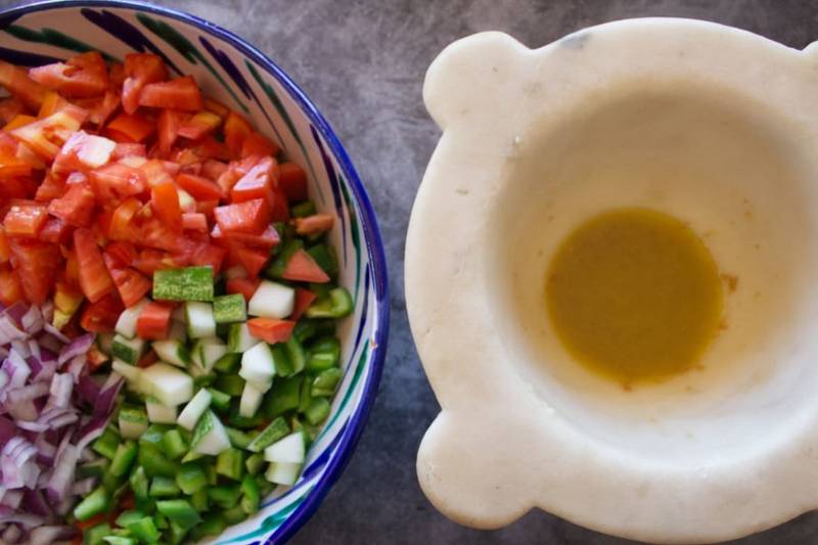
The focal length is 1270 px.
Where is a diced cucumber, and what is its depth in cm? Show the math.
Location: (183, 284)
Edge pixels: (153, 285), (212, 282)
Span in pixels = sqrt((212 - 153)**2 + (285 - 282)**2) = 59 px
True span ~ 1.9 cm
Depth = focal length * true span / span in pixels = 1270 * 1.9 / 59 = 40.9 cm
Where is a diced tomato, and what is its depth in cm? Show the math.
Location: (75, 76)
Edge pixels: (30, 77), (107, 75)
Span in pixels = sqrt((107 - 30)**2 + (77 - 75)**2) = 77 px
True span ~ 2.6 cm
Depth = focal length * true span / span in pixels = 1270 * 2.6 / 77 = 42.9 cm
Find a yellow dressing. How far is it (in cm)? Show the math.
Location: (635, 296)
Edge pixels: (563, 242), (705, 349)
Span in pixels = sqrt((705 - 563)**2 + (349 - 242)**2) = 178 px
True span ~ 6.0 cm
Depth = focal length * true span / span in pixels = 1270 * 6.0 / 178 = 42.8 cm
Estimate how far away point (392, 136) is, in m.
0.456
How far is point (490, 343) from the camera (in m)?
0.366
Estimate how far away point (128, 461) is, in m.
0.417
